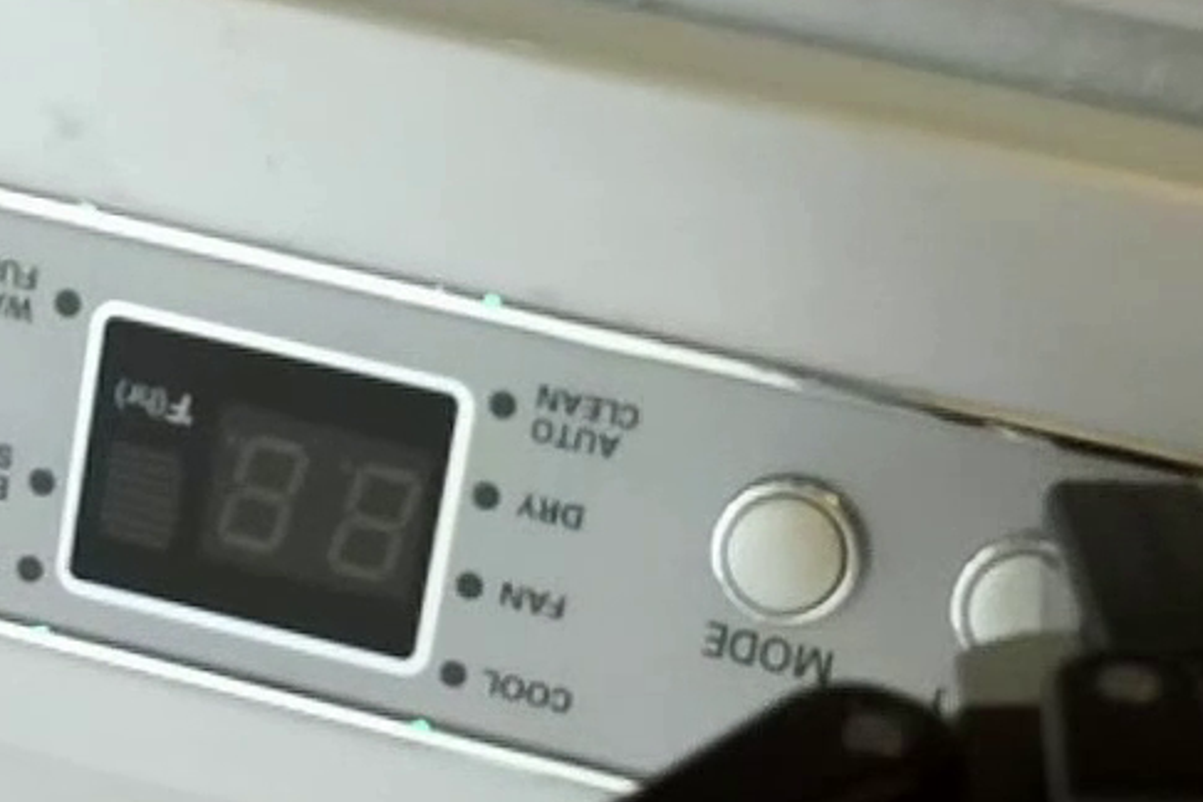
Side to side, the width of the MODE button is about 1.5cm.
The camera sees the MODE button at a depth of 18.9cm.
